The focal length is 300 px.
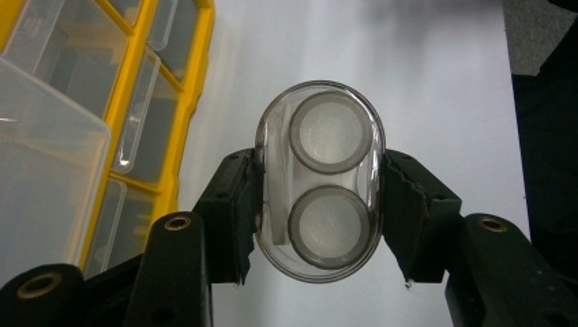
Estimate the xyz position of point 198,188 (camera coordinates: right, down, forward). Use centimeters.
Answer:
(-10.3, 2.8, 33.5)

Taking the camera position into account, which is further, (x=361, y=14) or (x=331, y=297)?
(x=361, y=14)

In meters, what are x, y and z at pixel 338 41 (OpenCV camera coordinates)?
(0.063, -0.155, 0.372)

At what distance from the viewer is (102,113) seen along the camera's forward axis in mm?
231

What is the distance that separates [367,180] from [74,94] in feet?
0.703

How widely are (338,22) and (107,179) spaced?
32.1 centimetres

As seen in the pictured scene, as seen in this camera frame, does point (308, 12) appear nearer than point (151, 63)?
No

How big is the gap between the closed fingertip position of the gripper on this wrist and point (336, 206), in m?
0.031

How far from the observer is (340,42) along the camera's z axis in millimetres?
371

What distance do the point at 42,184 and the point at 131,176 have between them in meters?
0.084

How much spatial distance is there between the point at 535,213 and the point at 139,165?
0.414m

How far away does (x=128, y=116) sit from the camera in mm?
250

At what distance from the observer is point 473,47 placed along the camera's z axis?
0.350 m

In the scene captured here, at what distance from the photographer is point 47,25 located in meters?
0.174

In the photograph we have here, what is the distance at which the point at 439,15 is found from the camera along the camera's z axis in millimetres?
367

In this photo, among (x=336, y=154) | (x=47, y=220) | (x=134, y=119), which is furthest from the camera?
(x=134, y=119)

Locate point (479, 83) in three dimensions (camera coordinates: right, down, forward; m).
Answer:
(0.217, -0.092, 0.336)

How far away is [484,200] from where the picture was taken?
0.300 m

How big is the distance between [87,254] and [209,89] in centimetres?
22.8

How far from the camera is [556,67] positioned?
0.460 meters

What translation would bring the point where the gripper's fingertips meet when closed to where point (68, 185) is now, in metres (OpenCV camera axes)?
(-0.161, 0.008, 0.089)

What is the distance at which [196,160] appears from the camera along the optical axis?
346 mm

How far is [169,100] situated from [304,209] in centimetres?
28.8

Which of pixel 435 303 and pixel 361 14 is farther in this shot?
pixel 361 14

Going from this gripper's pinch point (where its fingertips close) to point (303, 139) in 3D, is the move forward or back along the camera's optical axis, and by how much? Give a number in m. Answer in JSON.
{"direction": "back", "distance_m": 0.028}

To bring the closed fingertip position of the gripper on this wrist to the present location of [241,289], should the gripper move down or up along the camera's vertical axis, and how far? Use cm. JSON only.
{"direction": "down", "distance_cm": 12.0}

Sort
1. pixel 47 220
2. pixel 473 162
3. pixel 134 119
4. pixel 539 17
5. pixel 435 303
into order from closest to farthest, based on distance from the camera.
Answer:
1. pixel 47 220
2. pixel 134 119
3. pixel 435 303
4. pixel 473 162
5. pixel 539 17
